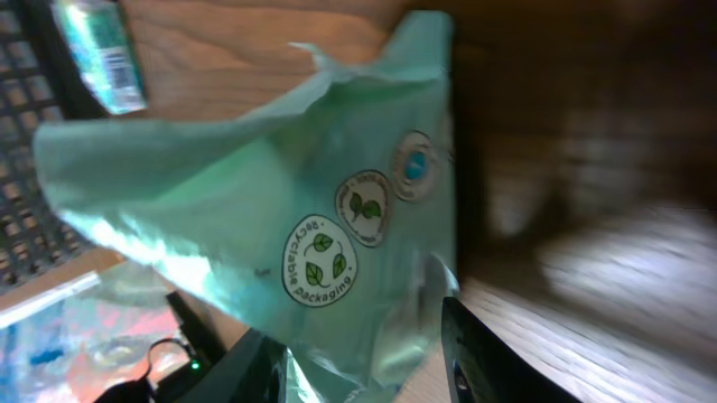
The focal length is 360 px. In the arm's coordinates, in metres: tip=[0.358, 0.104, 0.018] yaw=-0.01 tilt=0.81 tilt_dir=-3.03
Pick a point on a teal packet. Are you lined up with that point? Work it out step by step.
Teal packet: at (282, 206)
Where the gripper would land if lowered vertically: (430, 276)
Error right in the image ≈ -0.003 m
Error up in the image ≈ 0.043 m
Image right, in the arm's axes = (cos(yaw), sin(yaw)) = (cos(-0.01), sin(-0.01)) = (1.000, -0.010)
Image up, in the arm's axes = (-sin(yaw), cos(yaw)) = (0.010, 1.000)
Move = error right · image right + error up · image up = -0.003 · (1.000, -0.010) + 0.043 · (0.010, 1.000) = (-0.003, 0.043) m
New position = tip + move = (0.358, 0.104) + (-0.003, 0.043) = (0.355, 0.147) m
Length of the move = √((-0.003)² + 0.043²) = 0.043 m
Lined up (within 0.02 m)? 0.043 ≥ 0.02, so no
